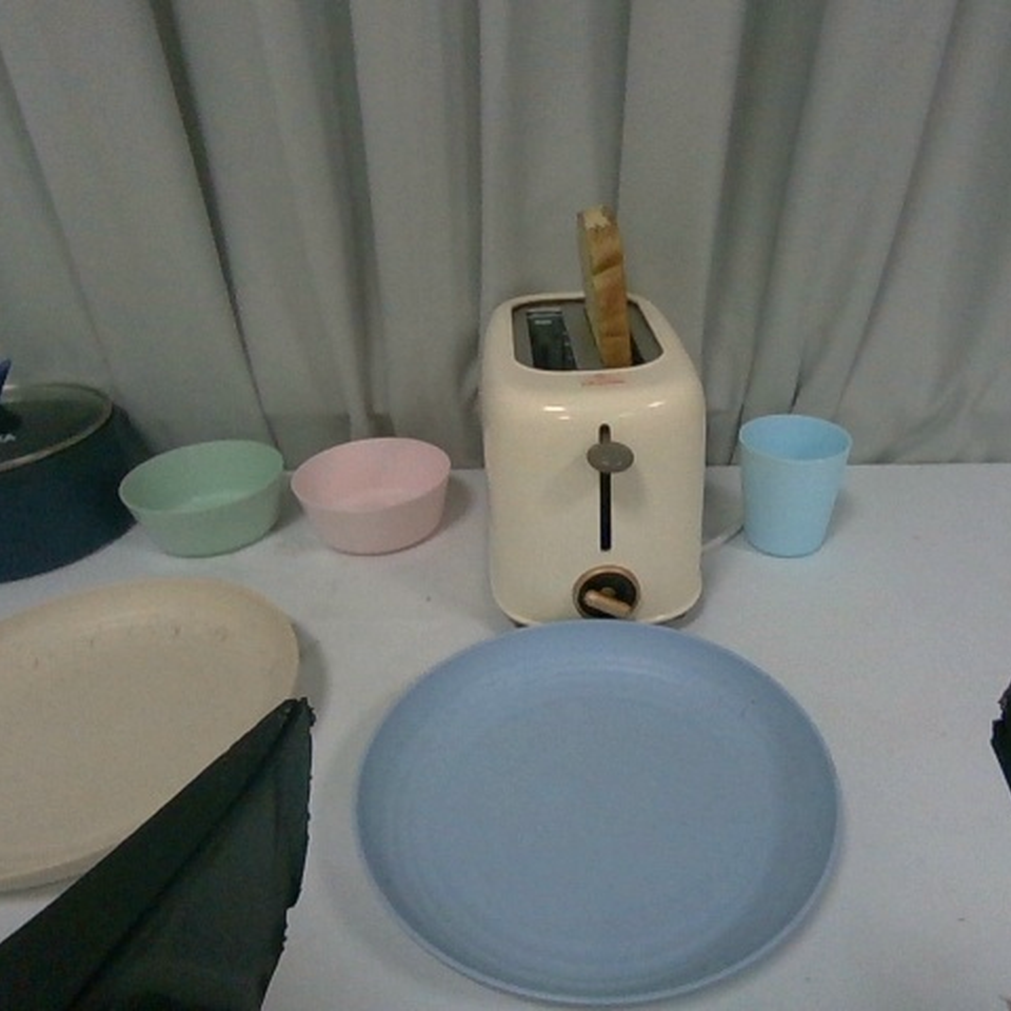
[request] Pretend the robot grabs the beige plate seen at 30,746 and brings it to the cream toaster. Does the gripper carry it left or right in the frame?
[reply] Right.
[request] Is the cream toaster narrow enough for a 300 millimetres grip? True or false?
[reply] True.
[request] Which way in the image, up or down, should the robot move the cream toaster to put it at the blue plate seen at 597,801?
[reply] Down.
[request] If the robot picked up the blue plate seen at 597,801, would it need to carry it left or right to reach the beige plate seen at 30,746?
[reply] Left.
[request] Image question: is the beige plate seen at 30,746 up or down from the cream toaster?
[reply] Down.
